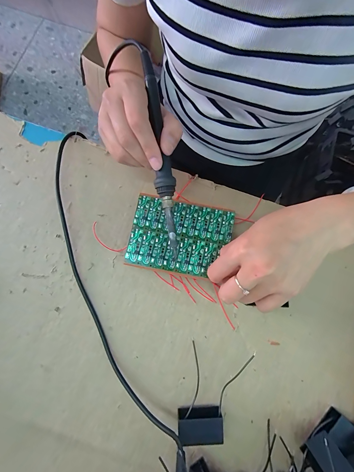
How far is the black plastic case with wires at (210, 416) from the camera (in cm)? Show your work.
Edges: (254, 354), (183, 446)
Physical size: about 13.2 cm
Apparent size = sqrt((254 - 183)^2 + (446 - 354)^2) = 116 px
Focal length: about 220 px
Depth = focal length * physical size / apparent size = 220 * 13.2 / 116 = 25.0 cm
